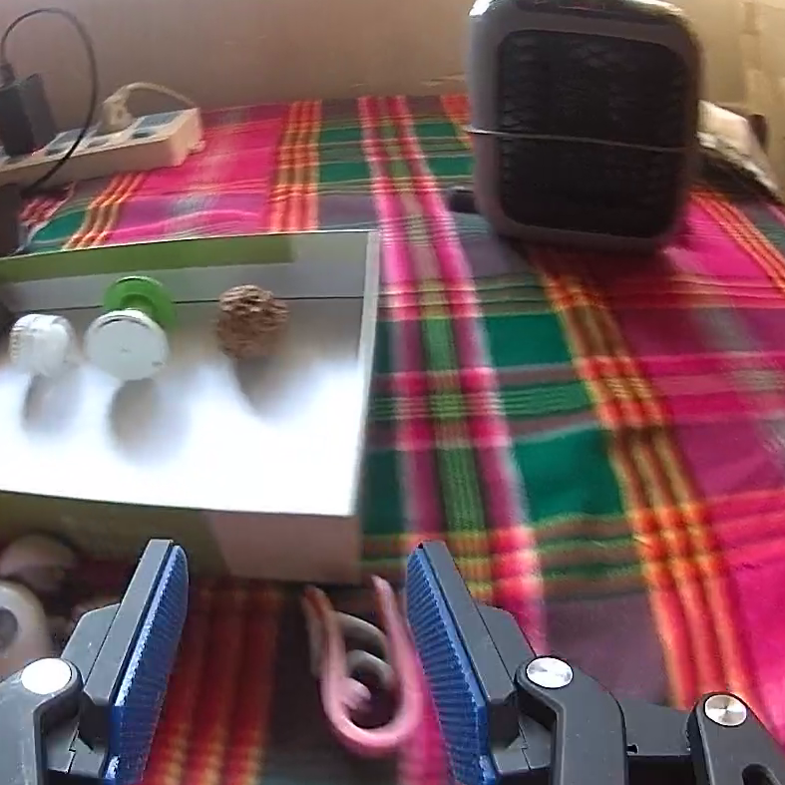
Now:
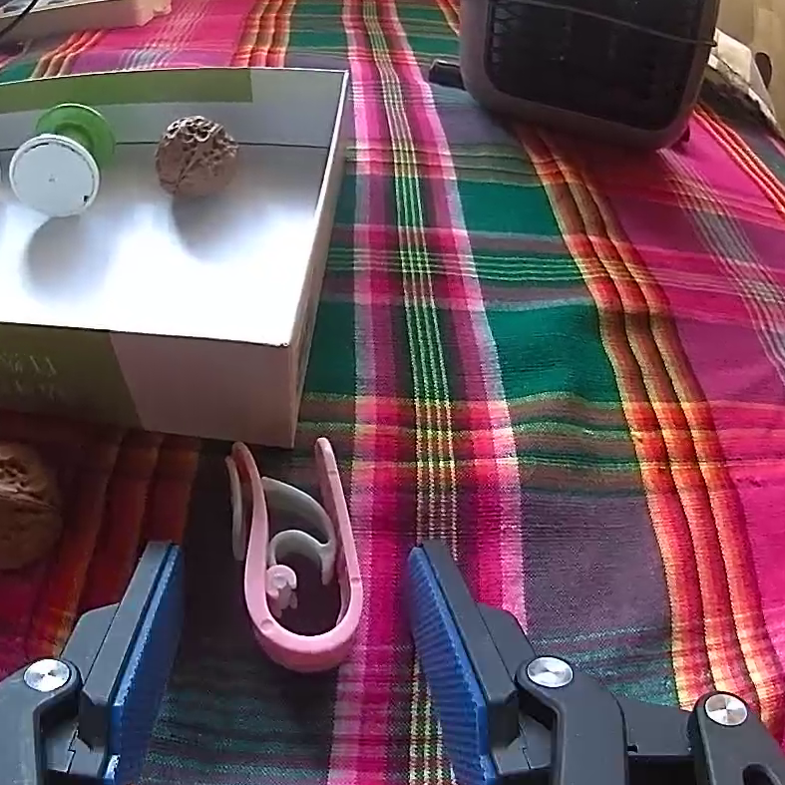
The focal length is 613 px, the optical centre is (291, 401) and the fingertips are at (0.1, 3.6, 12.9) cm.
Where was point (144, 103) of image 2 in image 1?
[196, 267]
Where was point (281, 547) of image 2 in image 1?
[349, 664]
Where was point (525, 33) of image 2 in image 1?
[530, 164]
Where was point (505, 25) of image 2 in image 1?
[511, 159]
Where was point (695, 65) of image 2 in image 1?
[685, 171]
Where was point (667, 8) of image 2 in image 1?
[655, 122]
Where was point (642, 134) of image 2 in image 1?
[644, 241]
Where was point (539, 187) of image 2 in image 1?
[552, 313]
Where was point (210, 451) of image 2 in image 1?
[288, 592]
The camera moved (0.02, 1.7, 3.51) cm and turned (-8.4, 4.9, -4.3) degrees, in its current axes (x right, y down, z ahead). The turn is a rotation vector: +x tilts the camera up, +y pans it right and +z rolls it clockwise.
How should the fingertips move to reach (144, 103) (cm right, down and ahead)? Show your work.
Same point in image 1: (196, 267)
Lens distortion: too large to triangulate
Depth by eye ≈ 22.7 cm
Right of the camera ≈ -6.1 cm
Down from the camera ≈ -12.3 cm
Offset = (right, down, depth) - fingertips = (-6.1, -12.3, 22.7) - (0.1, 3.6, 12.9) = (-6.2, -15.9, 9.8) cm
Between the fingers? no
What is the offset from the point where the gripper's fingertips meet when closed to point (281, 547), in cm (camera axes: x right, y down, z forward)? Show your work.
Same point in image 1: (349, 664)
Lens distortion: too large to triangulate
Depth by eye ≈ 11.7 cm
Right of the camera = (x - centre x) · depth / focal length = (281 - 291) · 11.7 / 613 = -0.2 cm
Down from the camera = (y - centre y) · depth / focal length = (547 - 401) · 11.7 / 613 = 2.8 cm
Offset = (right, down, depth) - fingertips = (-0.2, 2.8, 11.7) - (0.1, 3.6, 12.9) = (-0.3, -0.8, -1.2) cm
Between the fingers? maybe
